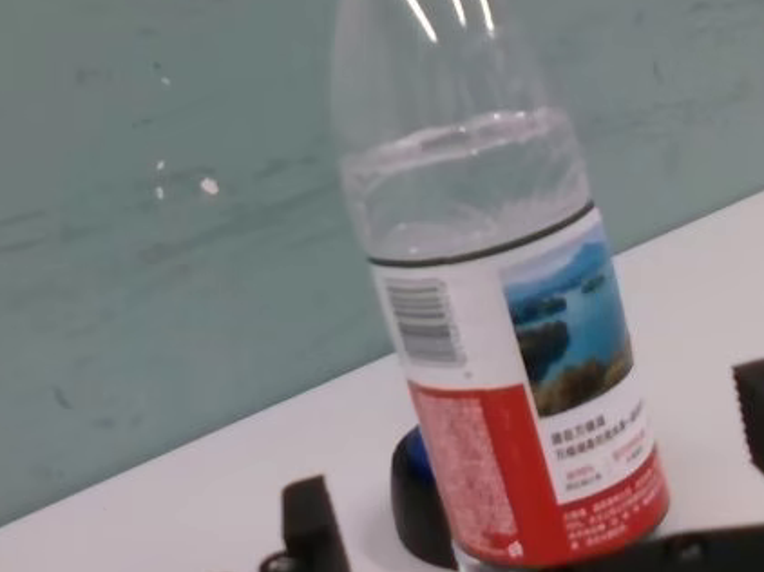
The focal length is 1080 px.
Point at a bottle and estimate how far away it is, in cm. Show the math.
Position in the image: (464, 172)
Edge pixels: (361, 243), (585, 173)
Size in the image = √((585 - 361)² + (243 - 173)²) = 235 px
Physical size ≈ 6.2 cm
Depth = focal length · physical size / size in the image = 1080 · 6.2 / 235 = 28.5 cm
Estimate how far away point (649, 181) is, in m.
0.68
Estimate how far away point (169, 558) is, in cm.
45.1
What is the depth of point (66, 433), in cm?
54.8
